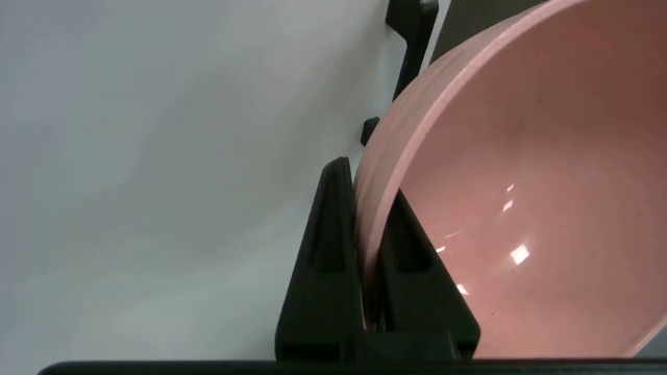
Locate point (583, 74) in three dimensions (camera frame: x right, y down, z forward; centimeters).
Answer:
(9.4, -4.5, 12.8)

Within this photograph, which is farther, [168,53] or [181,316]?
[181,316]

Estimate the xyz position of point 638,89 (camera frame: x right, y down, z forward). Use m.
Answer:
(0.113, -0.039, 0.127)

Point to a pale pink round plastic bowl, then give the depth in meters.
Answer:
[522,177], 0.163 meters

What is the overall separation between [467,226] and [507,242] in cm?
2.3

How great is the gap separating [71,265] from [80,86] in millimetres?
95

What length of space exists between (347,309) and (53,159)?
0.120m

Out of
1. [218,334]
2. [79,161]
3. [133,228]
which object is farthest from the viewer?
[218,334]

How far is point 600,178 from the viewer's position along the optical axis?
155 millimetres

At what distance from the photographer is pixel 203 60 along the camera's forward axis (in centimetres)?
12.3

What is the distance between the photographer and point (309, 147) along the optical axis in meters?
0.188

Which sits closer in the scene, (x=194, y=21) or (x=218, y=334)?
(x=194, y=21)

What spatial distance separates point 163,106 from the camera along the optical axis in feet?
0.418

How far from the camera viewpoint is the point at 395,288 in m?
0.074

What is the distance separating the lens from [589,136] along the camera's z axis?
5.81 inches

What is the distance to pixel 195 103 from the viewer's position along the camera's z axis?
0.133m

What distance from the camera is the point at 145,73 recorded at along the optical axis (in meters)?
0.115

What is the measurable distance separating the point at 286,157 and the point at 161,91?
74mm
